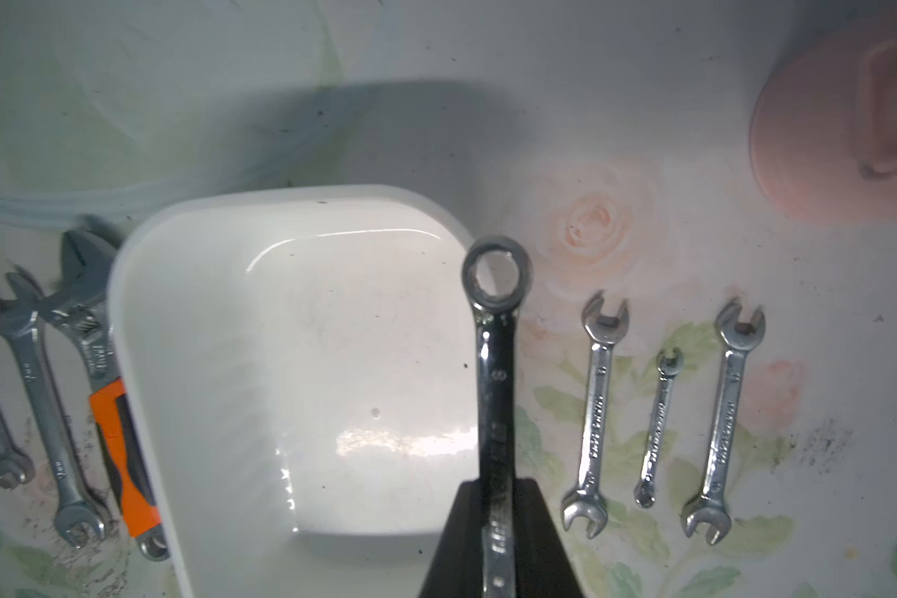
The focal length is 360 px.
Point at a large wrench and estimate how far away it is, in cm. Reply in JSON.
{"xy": [79, 505], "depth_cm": 24.3}
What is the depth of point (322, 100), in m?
0.200
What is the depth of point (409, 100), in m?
0.200
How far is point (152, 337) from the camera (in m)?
0.167
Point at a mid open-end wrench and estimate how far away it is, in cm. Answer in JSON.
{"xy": [672, 365], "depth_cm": 22.3}
